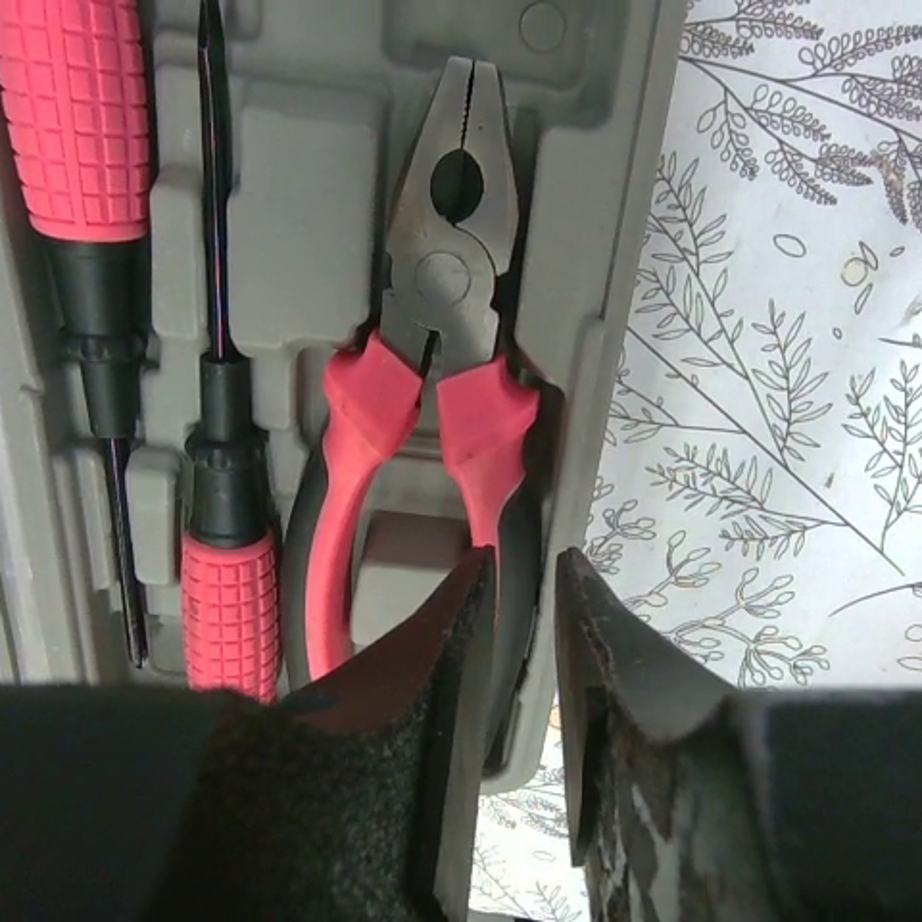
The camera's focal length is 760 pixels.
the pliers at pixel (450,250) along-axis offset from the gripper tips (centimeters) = 4
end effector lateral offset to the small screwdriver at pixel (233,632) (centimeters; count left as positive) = 7
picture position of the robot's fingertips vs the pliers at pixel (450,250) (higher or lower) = lower
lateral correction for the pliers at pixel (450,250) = left
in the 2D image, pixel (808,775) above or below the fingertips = below
